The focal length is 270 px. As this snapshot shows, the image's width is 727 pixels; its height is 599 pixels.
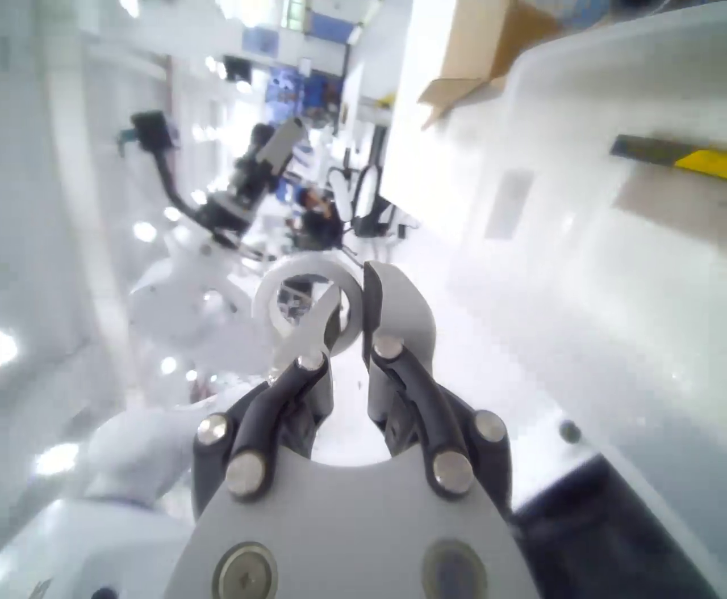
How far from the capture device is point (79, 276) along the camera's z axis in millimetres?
3875

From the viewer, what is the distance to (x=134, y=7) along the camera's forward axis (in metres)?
3.47

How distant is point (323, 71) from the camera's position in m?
4.64

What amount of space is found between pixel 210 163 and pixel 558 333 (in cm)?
616.8

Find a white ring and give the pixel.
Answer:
[305, 266]

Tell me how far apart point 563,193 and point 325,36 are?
5753mm

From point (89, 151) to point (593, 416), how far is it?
5.33 metres

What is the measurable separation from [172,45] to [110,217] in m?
2.87

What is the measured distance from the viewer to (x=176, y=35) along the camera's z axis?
3.91m

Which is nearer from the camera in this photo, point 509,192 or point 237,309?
point 509,192

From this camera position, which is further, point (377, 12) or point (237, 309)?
point (377, 12)

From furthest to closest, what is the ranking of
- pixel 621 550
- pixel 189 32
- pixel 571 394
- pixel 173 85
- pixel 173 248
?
pixel 173 85 → pixel 189 32 → pixel 621 550 → pixel 173 248 → pixel 571 394

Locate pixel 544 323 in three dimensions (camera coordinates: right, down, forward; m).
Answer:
(0.188, 0.034, 0.268)

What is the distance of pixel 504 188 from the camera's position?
227 millimetres

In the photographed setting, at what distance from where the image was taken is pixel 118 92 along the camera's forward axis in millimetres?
3656

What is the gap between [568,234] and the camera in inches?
9.70

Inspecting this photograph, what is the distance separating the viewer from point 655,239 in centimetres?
17.8

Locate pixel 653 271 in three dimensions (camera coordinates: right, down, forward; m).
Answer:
(0.210, -0.013, 0.179)
